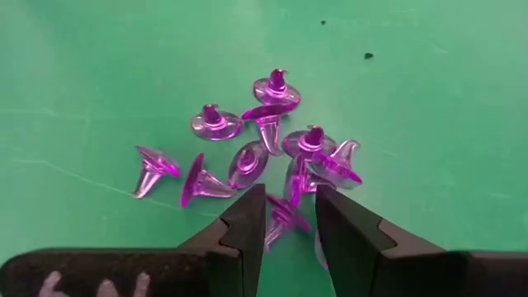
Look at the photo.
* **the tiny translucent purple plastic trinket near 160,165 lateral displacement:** 58 mm to the left.
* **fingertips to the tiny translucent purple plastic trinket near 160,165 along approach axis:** 14 mm.
